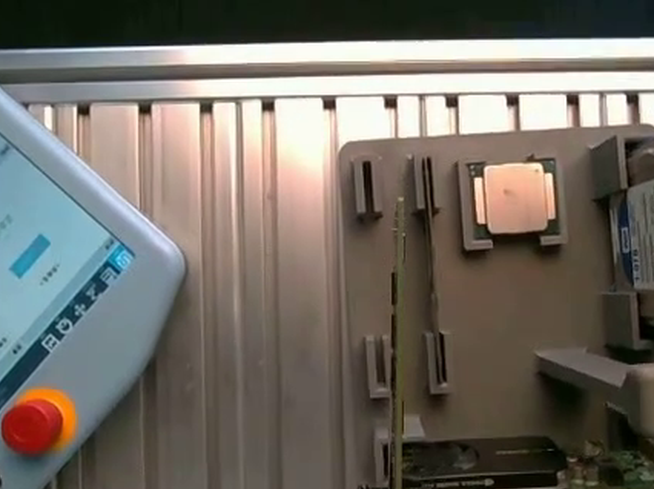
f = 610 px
- The point at (564, 9) farther than the point at (290, 373) by? Use a full sentence.
- Relative to the point at (290, 373), the point at (564, 9) is further back by 34.3 inches.
- Does the point at (111, 63) lie beyond 31 inches of the camera? Answer yes or no.
- No
- Check which of the point at (123, 480) and the point at (360, 34) is farther from the camera. Use a full sentence.
- Out of the point at (123, 480) and the point at (360, 34), the one further from the camera is the point at (360, 34).
- the depth at the point at (19, 333)? Use a full sentence.
- Seen from the camera, the point at (19, 333) lies at a depth of 14.2 inches.
- Quick check: how far is the point at (290, 373) from the point at (19, 333)? Use a full sentence.
- Between the point at (290, 373) and the point at (19, 333), the distance is 6.3 inches.
- depth of the point at (45, 336)
Answer in a sentence.
- The distance between the camera and the point at (45, 336) comes out to 14.2 inches.
